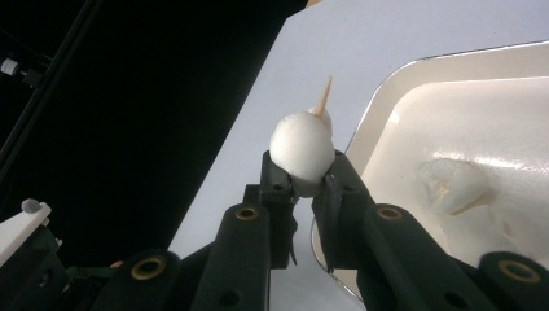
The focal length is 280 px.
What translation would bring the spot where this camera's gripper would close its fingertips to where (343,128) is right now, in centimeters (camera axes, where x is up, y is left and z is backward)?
(3.2, -5.2, -13.2)

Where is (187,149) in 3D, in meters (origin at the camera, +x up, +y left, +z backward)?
(0.023, 0.302, -0.983)

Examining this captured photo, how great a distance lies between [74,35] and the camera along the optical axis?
822mm

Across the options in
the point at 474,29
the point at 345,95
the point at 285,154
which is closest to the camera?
the point at 285,154

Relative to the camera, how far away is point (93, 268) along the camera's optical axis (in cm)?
16.4

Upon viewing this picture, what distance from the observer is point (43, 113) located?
819 millimetres

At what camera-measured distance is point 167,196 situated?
0.99 meters

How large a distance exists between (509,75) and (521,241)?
8.8 cm

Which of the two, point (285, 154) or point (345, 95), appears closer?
point (285, 154)

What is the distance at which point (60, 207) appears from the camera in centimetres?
86.8

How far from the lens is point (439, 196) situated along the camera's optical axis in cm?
14.1

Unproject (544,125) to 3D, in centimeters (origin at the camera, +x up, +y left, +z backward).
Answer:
(1.5, -12.7, -13.1)

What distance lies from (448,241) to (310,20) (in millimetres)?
355

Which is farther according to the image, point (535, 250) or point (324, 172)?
point (535, 250)

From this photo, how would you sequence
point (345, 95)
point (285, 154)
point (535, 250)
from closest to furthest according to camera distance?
point (285, 154) → point (535, 250) → point (345, 95)

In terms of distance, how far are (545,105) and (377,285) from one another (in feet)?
0.45

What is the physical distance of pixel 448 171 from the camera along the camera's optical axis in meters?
0.14

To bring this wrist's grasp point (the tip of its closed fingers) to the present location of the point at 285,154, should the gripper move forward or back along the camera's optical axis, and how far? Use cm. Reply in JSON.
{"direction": "back", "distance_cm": 2.2}

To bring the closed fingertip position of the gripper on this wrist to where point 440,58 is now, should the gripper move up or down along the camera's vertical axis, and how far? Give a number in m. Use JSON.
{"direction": "up", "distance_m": 0.068}

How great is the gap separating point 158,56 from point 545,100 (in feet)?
3.13

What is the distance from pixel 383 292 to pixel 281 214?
3.2cm

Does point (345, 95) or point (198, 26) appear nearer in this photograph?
point (345, 95)

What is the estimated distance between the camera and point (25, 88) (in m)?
0.81

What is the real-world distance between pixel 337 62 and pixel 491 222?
21.7cm

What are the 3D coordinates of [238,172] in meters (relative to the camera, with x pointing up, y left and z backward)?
(-0.022, 0.045, -0.370)

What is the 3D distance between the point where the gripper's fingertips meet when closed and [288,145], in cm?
2.5

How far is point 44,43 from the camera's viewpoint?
815mm
